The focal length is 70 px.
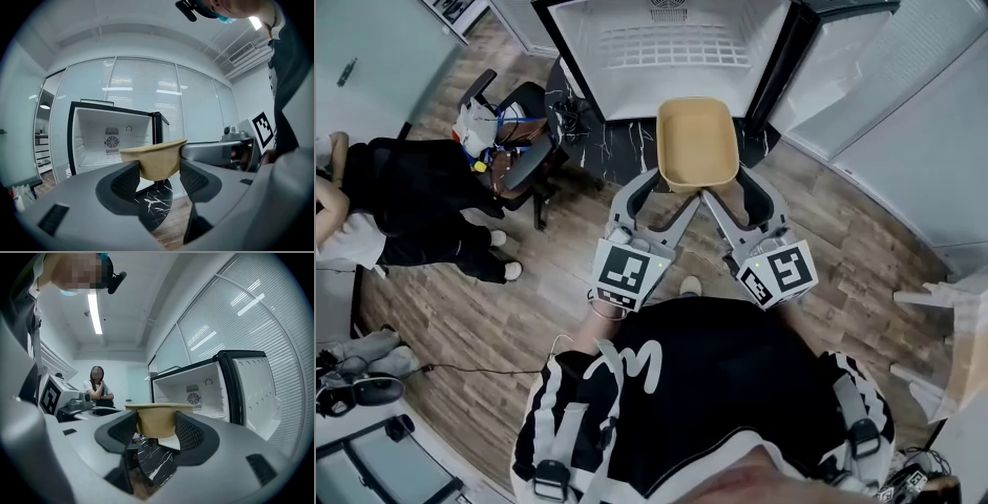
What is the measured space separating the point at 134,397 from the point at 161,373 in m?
2.249

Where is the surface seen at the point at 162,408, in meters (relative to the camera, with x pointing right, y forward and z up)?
(0.006, 0.091, -0.042)

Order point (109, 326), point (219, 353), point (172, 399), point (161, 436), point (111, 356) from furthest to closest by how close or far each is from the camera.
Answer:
point (111, 356), point (109, 326), point (172, 399), point (219, 353), point (161, 436)

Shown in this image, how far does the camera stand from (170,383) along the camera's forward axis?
22.10 inches

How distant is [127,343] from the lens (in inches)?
119.31

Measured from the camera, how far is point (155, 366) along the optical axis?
95.45 inches

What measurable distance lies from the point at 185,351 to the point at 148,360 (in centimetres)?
189.1

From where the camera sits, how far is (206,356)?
783mm

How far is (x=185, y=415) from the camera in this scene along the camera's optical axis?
74 millimetres

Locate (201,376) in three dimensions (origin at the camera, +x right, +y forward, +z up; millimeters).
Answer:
(278, 426, -2)

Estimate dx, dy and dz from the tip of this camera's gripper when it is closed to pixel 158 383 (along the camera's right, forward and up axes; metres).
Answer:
(0.013, 0.390, -0.003)

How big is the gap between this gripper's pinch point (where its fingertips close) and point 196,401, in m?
0.465

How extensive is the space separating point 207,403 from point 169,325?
170.2 centimetres

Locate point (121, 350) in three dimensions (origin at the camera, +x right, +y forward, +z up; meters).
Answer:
(-1.510, 2.829, 1.077)

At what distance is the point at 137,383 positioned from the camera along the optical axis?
8.637 ft

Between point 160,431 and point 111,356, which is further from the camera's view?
point 111,356

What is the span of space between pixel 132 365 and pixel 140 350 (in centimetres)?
82.7

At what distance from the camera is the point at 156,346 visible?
2.127m

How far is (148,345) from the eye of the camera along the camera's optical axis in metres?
2.776

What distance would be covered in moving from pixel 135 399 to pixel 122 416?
2.562 m

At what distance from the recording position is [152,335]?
240.4 cm

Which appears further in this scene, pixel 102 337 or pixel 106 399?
pixel 102 337

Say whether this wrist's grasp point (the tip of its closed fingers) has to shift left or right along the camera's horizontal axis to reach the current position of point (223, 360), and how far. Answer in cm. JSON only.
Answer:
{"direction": "right", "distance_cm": 25.2}

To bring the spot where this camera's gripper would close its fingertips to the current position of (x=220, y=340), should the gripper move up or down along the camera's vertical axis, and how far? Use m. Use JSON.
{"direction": "up", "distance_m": 0.436}

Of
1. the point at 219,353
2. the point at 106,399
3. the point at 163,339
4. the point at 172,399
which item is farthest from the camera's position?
the point at 163,339

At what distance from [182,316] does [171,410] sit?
5.095 feet

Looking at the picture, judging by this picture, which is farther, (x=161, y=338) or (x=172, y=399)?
(x=161, y=338)
